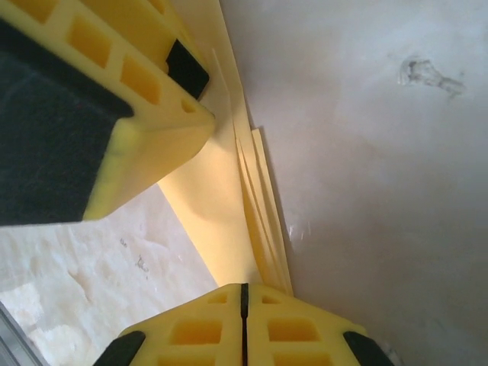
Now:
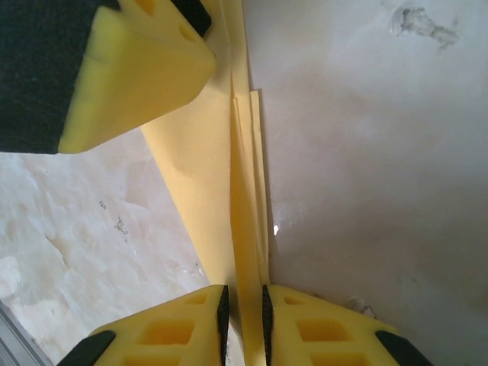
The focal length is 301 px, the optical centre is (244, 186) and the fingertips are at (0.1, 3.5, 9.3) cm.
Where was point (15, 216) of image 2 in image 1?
[39, 251]
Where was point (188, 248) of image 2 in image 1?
[209, 284]
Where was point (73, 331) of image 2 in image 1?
out of view
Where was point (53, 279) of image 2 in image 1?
[76, 314]
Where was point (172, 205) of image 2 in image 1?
[191, 245]
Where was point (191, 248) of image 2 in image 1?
[212, 283]
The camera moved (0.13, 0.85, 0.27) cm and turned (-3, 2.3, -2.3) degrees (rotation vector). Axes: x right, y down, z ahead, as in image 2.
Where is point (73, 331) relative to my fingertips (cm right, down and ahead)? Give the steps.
In image 1: out of view, so can't triangulate
Estimated depth: about 16.9 cm
Right of the camera: about -9.7 cm
Down from the camera: about 8.3 cm
From the fingertips = (right, down, depth) - fingertips = (-9.7, 8.3, 16.9) - (0.1, 3.5, 9.3) = (-9.8, 4.8, 7.6) cm
Is that point where the fingertips would close? no
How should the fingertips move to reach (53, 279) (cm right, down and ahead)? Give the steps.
In image 1: (76, 314)
Lens distortion: small
With the camera's turn undone = (76, 314) rotated by (3, -2.3, 2.3) degrees = (59, 292)
Disparity in y = 292 - 279 = 13 px
Pixels from centre = 292 - 186 = 106 px
Depth = (focal length * move down - pixels from centre * move ahead) / disparity = (301 * 0.85 - 106 * 0.27) / 13 = (255.85 - 28.62) / 13 = 227.23 / 13 = 17.5 cm
Right of the camera = (x - centre x) * depth / focal length = (53 - 244) * 17.5 / 301 = -11.1 cm
Down from the camera = (y - centre y) * depth / focal length = (279 - 186) * 17.5 / 301 = 5.4 cm
From the fingertips = (right, down, depth) - fingertips = (-11.1, 5.4, 17.5) - (0.1, 3.5, 9.3) = (-11.2, 1.9, 8.2) cm
Is that point where the fingertips would close? no
